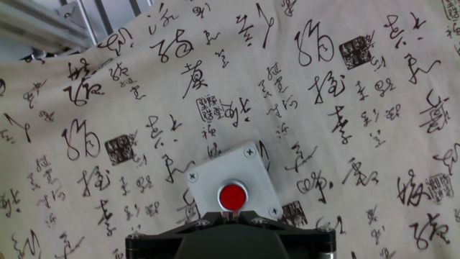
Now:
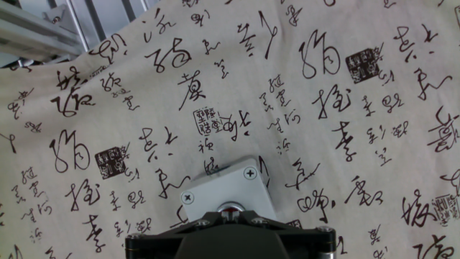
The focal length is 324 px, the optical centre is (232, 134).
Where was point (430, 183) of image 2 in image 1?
[424, 163]
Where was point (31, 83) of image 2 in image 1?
[44, 75]
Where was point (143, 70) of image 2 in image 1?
[148, 60]
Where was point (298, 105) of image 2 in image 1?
[295, 91]
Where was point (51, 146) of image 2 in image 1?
[63, 135]
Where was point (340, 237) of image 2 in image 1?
[338, 216]
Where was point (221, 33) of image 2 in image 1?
[220, 24]
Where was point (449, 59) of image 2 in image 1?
[438, 44]
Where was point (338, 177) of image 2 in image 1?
[334, 159]
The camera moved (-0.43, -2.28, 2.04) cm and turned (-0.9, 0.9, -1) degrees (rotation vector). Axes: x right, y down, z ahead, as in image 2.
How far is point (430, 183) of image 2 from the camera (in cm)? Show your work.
Match in image 1: (424, 163)
Lens distortion: small
Without the rotation = (424, 163) rotated by (0.9, -0.9, 1) degrees = (416, 161)
Disparity in y = 161 - 183 = -22 px
Pixels from centre = 161 - 134 = 27 px
Depth = (focal length · move down - pixels from centre · move ahead) / disparity = (324 · (-2.28) - 27 · 2.04) / (-22) = (-738.72 - 55.08) / (-22) = -793.8 / (-22) = 36.1 cm
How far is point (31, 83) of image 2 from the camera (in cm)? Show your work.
Match in image 1: (44, 75)
Lens distortion: small
Without the rotation = (44, 75) rotated by (0.9, -0.9, 1) degrees = (38, 66)
Disparity in y = 66 - 83 = -17 px
Pixels from centre = 66 - 134 = -68 px
Depth = (focal length · move down - pixels from centre · move ahead) / disparity = (324 · (-2.28) - (-68) · 2.04) / (-17) = (-738.72 - (-138.72)) / (-17) = -600 / (-17) = 35.3 cm
